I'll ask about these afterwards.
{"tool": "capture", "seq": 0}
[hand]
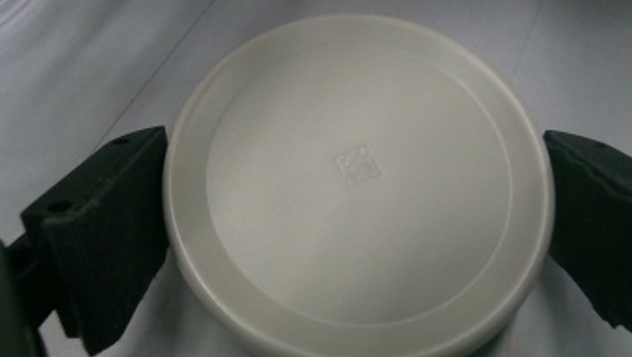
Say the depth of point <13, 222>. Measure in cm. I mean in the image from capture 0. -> 10.0
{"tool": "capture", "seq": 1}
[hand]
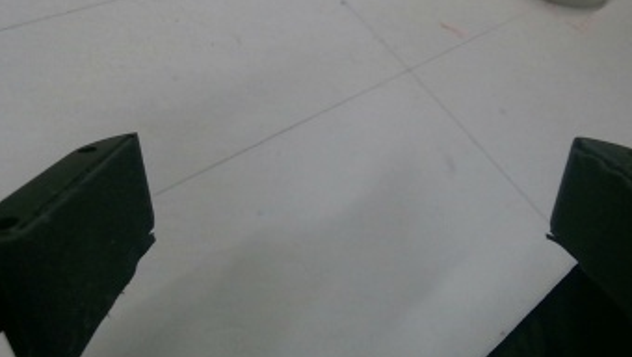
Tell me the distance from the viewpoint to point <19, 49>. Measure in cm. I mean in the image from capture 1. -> 15.5
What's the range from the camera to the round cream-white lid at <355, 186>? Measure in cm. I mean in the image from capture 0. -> 8.0
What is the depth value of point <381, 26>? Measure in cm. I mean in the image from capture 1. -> 19.7
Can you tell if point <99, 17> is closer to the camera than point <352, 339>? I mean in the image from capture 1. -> No
